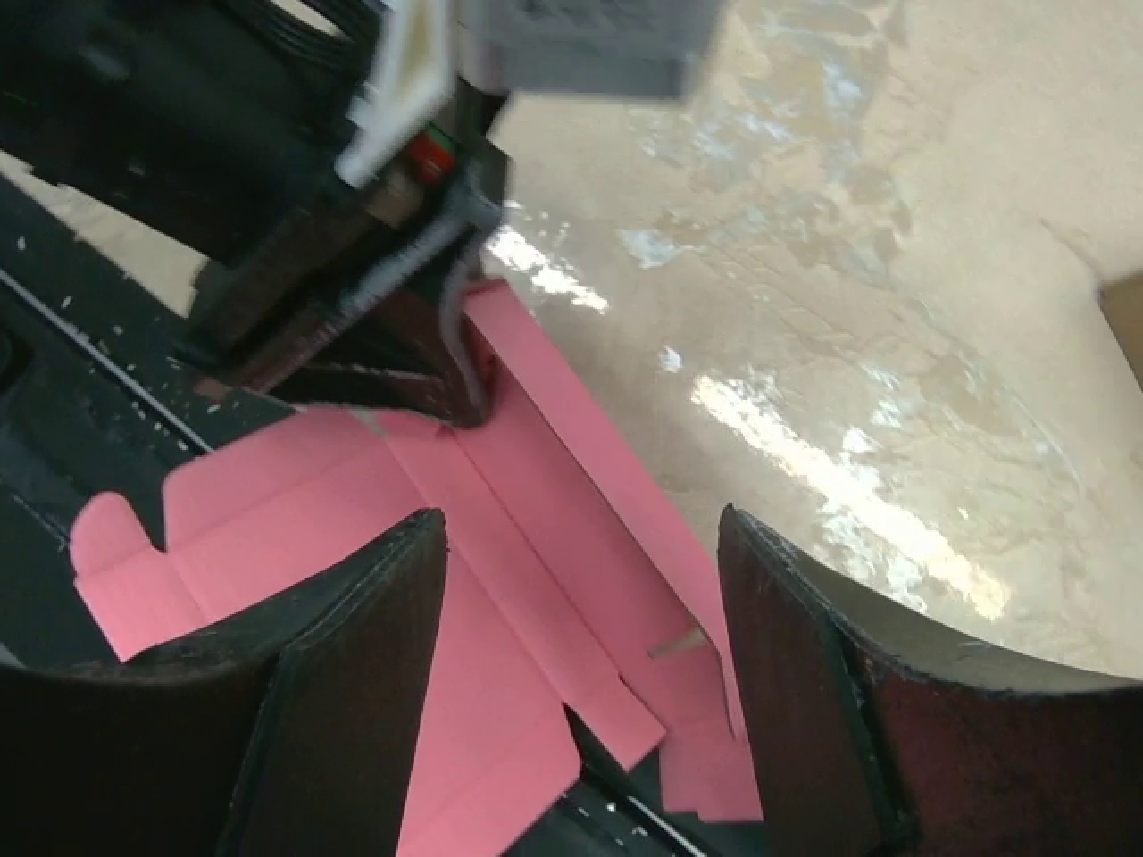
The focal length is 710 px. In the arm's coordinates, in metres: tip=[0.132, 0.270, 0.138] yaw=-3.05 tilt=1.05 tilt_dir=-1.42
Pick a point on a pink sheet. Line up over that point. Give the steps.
Pink sheet: at (577, 572)
Where the gripper would land: (620, 541)
Offset right in the picture ≈ -0.013 m
Offset up in the picture ≈ -0.011 m
Picture right, in the arm's axes = (cos(yaw), sin(yaw)) = (cos(-3.05), sin(-3.05)) = (-0.996, -0.091)
Picture up, in the arm's axes = (-sin(yaw), cos(yaw)) = (0.091, -0.996)
Move = offset right * picture right + offset up * picture up = -0.013 * (-0.996, -0.091) + (-0.011) * (0.091, -0.996) = (0.012, 0.012) m
Goal = tip + move = (0.132, 0.270) + (0.012, 0.012) = (0.144, 0.282) m
Length of the move = sqrt(0.012^2 + 0.012^2) = 0.017 m
Lined up to begin with (within 0.02 m)? 0.017 < 0.02, so yes
